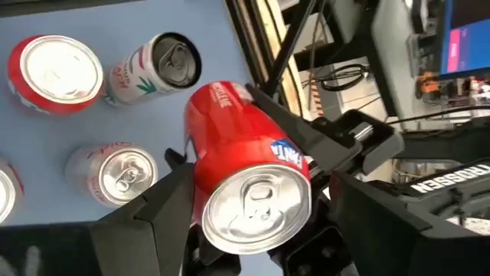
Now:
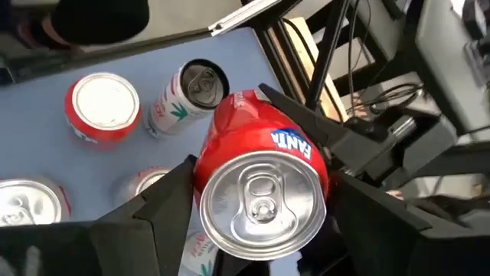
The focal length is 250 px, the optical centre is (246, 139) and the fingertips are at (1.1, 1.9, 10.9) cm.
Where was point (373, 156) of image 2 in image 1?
[342, 159]
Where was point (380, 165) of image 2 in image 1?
[345, 166]
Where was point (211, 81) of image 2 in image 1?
[183, 57]
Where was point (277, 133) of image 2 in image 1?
[276, 146]
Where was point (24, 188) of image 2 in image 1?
out of view
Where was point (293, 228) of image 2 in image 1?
[280, 225]
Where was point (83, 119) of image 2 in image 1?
[34, 89]
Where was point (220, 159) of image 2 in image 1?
[225, 170]
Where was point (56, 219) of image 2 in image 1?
[11, 203]
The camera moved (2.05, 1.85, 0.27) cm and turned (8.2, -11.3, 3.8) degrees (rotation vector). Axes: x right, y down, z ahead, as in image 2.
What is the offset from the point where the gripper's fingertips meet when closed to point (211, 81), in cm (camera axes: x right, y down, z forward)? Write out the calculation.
Same point in image 1: (183, 57)
Lens distortion: small
Without the rotation = (183, 57) rotated by (-8.2, 11.3, -3.8) degrees = (231, 99)
Parallax in x = 231 - 211 = 20 px
Pixels from centre = 231 - 246 = -15 px
Depth = (focal length * move right - pixels from centre * move ahead) / parallax = (250 * 2.05 - (-15) * 0.27) / 20 = (512.5 - (-4.05)) / 20 = 516.55 / 20 = 25.8 cm
Right of the camera = (x - centre x) * depth / focal length = (211 - 246) * 25.8 / 250 = -3.6 cm
Down from the camera = (y - centre y) * depth / focal length = (81 - 139) * 25.8 / 250 = -6.0 cm
Offset = (right, down, depth) - fingertips = (-3.6, -6.0, 25.8) - (1.1, 1.9, 10.9) = (-4.7, -7.9, 14.9) cm
Would the fingertips close on that exact spot? no
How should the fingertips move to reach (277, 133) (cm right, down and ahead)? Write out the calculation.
Same point in image 1: (276, 146)
Lens distortion: small
Without the rotation = (276, 146) rotated by (-8.2, 11.3, -3.8) degrees = (330, 180)
Parallax in x = 330 - 277 = 53 px
Pixels from centre = 330 - 246 = 84 px
Depth = (focal length * move right - pixels from centre * move ahead) / parallax = (250 * 2.05 - 84 * 0.27) / 53 = (512.5 - 22.68) / 53 = 489.82 / 53 = 9.2 cm
Right of the camera = (x - centre x) * depth / focal length = (277 - 246) * 9.2 / 250 = 1.1 cm
Down from the camera = (y - centre y) * depth / focal length = (133 - 139) * 9.2 / 250 = -0.2 cm
Offset = (right, down, depth) - fingertips = (1.1, -0.2, 9.2) - (1.1, 1.9, 10.9) = (0.0, -2.1, -1.7) cm
Would the fingertips close on that exact spot? no
